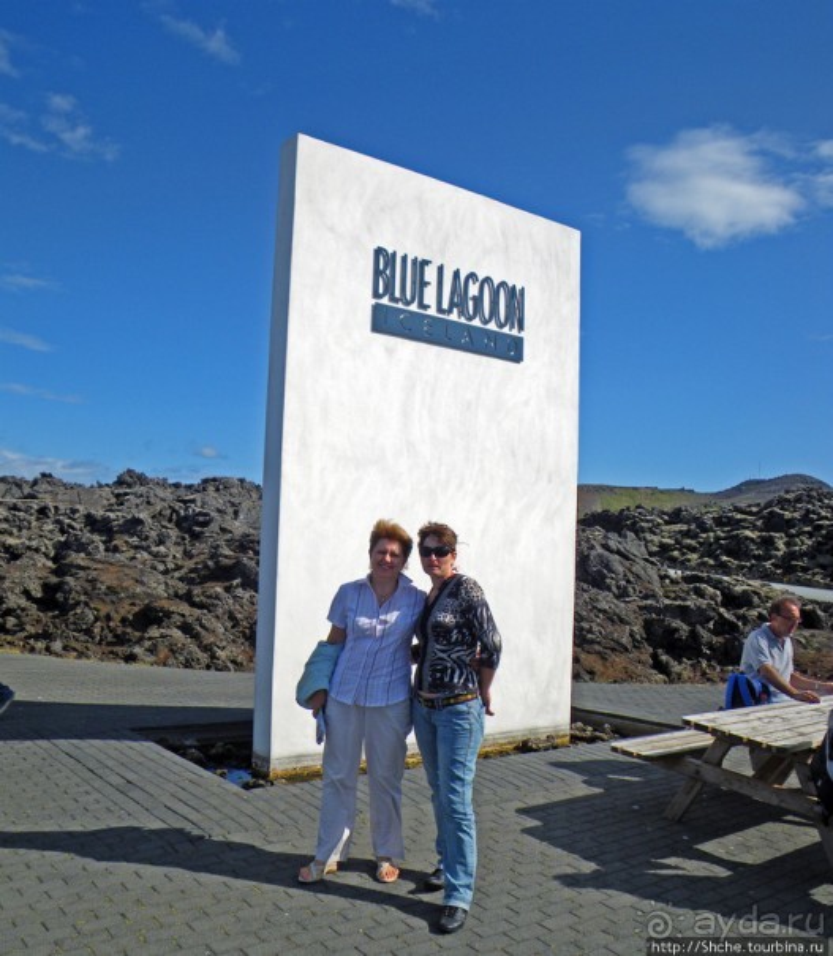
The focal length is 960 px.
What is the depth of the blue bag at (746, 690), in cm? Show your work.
Edge pixels: (724, 692), (769, 692)
True size ≈ 32.9 cm
Size in the image = 769 − 724 = 45 px
Distance from the camera = focal length × true size ÷ size in the image = 960 × 32.9 ÷ 45 = 701.9 cm
